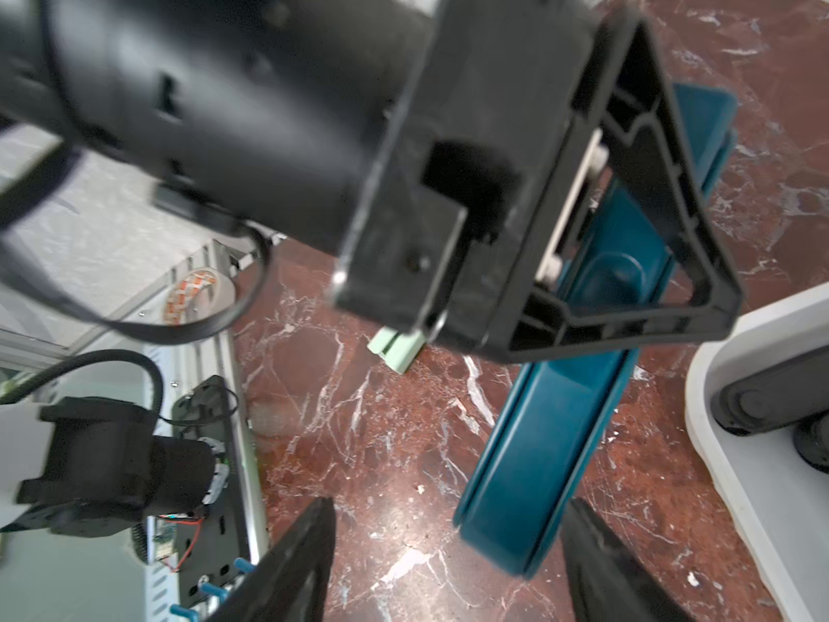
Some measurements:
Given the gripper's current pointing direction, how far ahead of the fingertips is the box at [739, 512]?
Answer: 4.8 cm
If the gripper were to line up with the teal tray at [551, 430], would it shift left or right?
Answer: Right
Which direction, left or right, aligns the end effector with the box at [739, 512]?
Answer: Right
